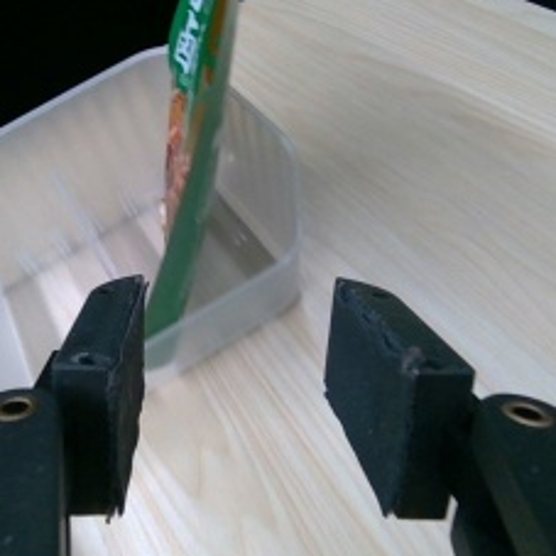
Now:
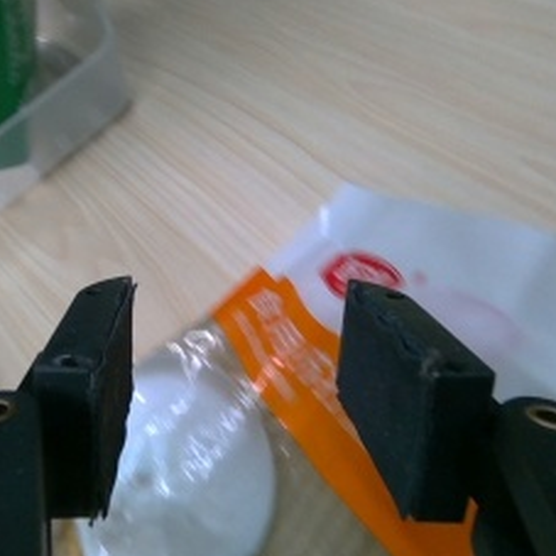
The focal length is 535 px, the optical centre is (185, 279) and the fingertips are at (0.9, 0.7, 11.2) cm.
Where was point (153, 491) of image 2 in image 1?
out of view
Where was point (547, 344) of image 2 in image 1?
out of view
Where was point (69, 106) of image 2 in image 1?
[238, 307]
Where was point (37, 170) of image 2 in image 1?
[179, 365]
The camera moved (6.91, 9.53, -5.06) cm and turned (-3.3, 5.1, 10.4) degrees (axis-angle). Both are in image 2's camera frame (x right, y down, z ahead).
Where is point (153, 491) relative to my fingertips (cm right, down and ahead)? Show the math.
Same point in image 1: out of view, so can't triangulate
Depth by eye ≈ 18.3 cm
Right of the camera = (x − centre x) × depth ÷ focal length = (153 − 185) × 18.3 ÷ 535 = -1.1 cm
Down from the camera = (y − centre y) × depth ÷ focal length = (491 − 279) × 18.3 ÷ 535 = 7.3 cm
Offset = (right, down, depth) − fingertips = (-1.1, 7.3, 18.3) − (0.9, 0.7, 11.2) = (-2.0, 6.6, 7.1) cm
Between the fingers? no
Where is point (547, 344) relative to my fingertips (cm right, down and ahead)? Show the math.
Same point in image 1: out of view, so can't triangulate
Depth by eye ≈ 13.6 cm
Right of the camera = (x − centre x) × depth ÷ focal length = (547 − 185) × 13.6 ÷ 535 = 9.2 cm
Down from the camera = (y − centre y) × depth ÷ focal length = (344 − 279) × 13.6 ÷ 535 = 1.7 cm
Offset = (right, down, depth) − fingertips = (9.2, 1.7, 13.6) − (0.9, 0.7, 11.2) = (8.3, 1.0, 2.4) cm
Between the fingers? no
